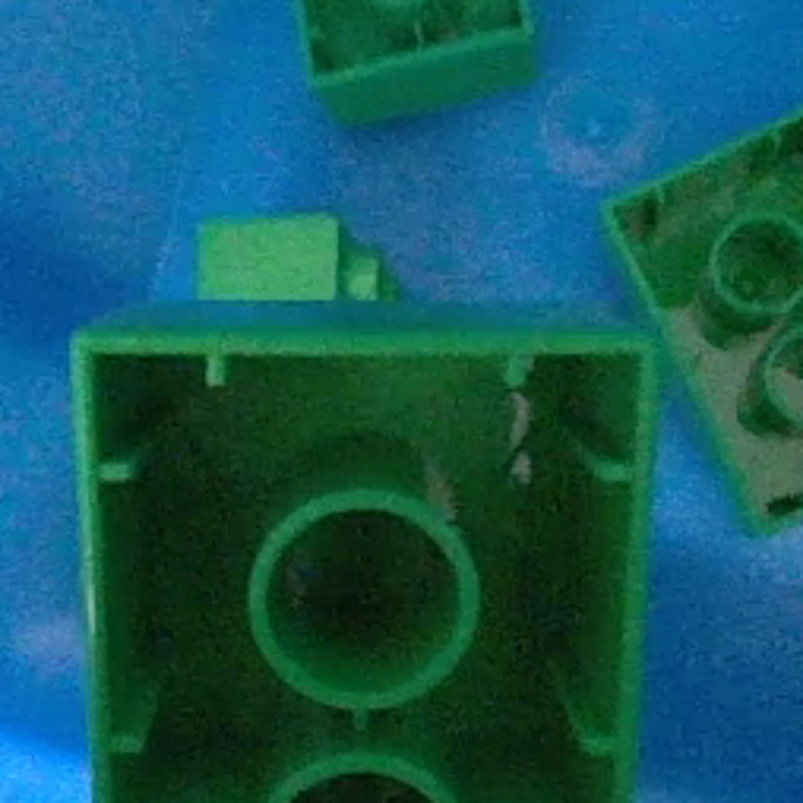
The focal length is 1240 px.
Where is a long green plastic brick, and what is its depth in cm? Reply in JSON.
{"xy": [358, 738], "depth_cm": 7.4}
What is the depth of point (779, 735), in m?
0.17
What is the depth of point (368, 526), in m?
0.08
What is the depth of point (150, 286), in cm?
19.2
